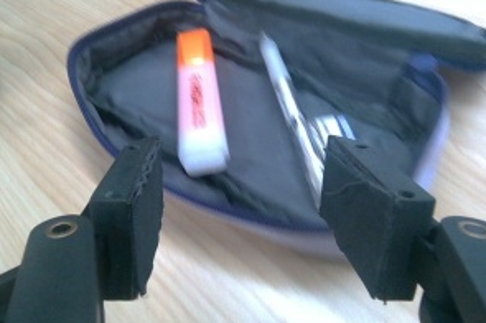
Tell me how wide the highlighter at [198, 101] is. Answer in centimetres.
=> 2.4 centimetres
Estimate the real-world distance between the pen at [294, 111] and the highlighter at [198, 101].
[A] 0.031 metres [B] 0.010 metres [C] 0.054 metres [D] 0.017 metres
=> [C] 0.054 metres
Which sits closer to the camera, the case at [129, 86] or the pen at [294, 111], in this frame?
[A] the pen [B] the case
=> [A] the pen
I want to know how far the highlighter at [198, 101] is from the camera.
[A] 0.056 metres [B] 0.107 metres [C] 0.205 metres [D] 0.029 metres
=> [C] 0.205 metres
